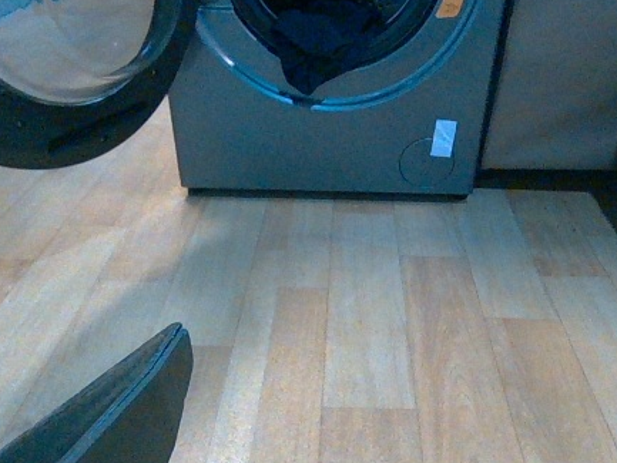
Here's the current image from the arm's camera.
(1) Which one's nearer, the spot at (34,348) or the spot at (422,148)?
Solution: The spot at (34,348).
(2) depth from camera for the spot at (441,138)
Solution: 1.142 metres.
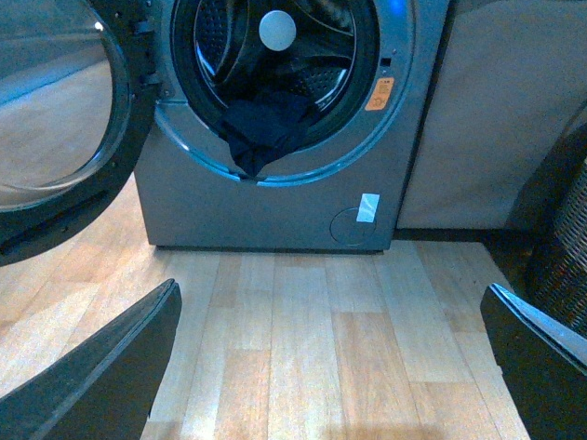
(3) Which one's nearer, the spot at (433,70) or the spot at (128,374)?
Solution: The spot at (128,374).
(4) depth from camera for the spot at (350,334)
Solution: 0.799 metres.
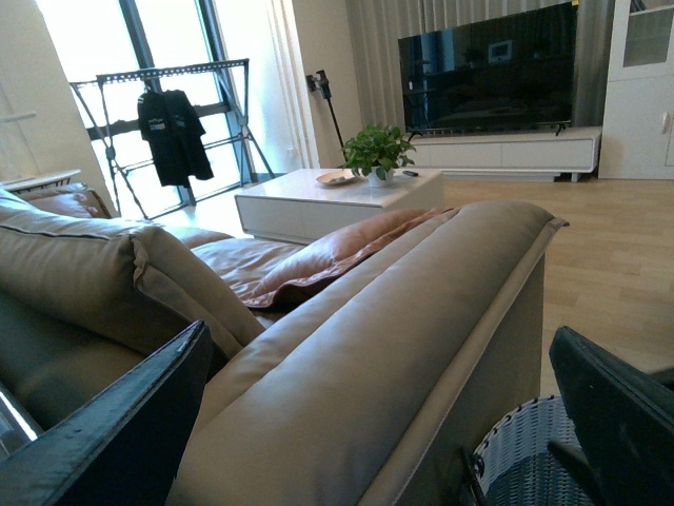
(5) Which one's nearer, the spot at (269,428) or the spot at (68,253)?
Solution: The spot at (269,428).
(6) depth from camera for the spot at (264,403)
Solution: 0.460 metres.
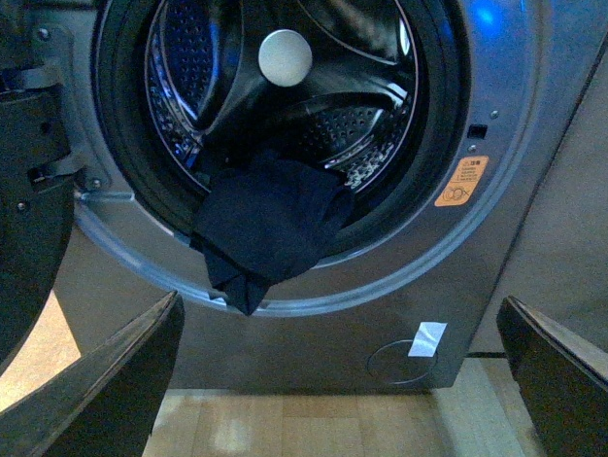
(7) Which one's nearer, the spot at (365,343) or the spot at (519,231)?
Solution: The spot at (519,231).
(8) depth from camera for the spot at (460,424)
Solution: 0.630 metres.
